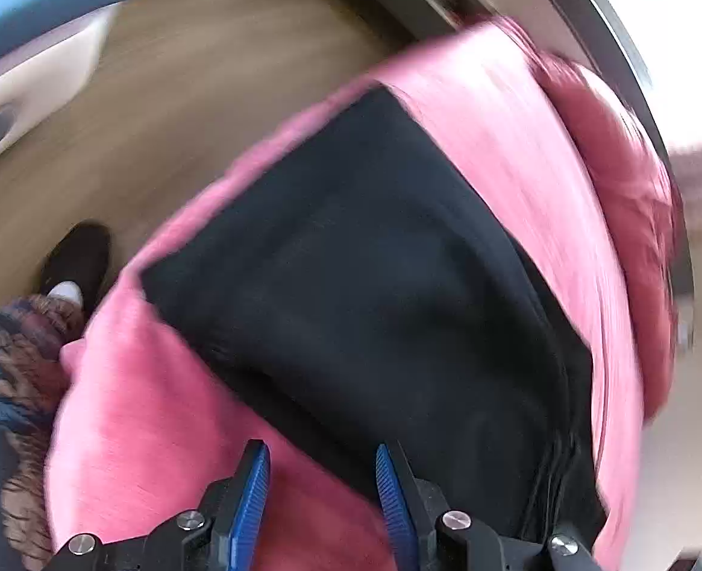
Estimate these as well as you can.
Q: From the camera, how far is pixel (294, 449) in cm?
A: The depth is 14.1 cm.
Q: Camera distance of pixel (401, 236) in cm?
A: Approximately 19.6 cm.
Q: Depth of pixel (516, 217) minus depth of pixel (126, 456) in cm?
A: Pixel (516, 217) is 26.2 cm farther back.
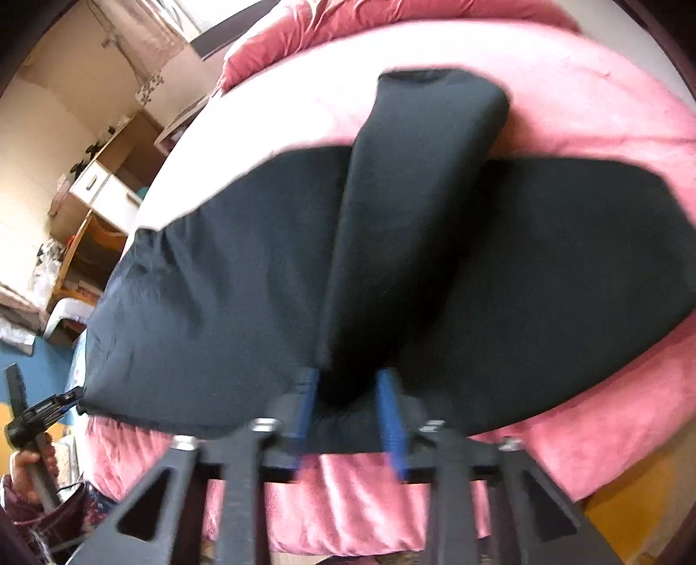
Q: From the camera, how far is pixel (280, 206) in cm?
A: The depth is 21.4 cm.
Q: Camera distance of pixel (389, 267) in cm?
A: Approximately 13.4 cm.
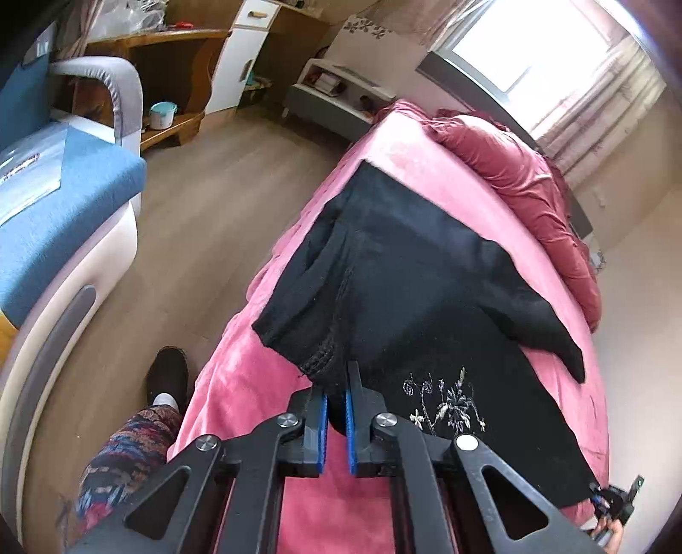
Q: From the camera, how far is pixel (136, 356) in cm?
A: The depth is 46.9 cm.
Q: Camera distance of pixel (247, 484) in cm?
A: Approximately 4.8 cm.
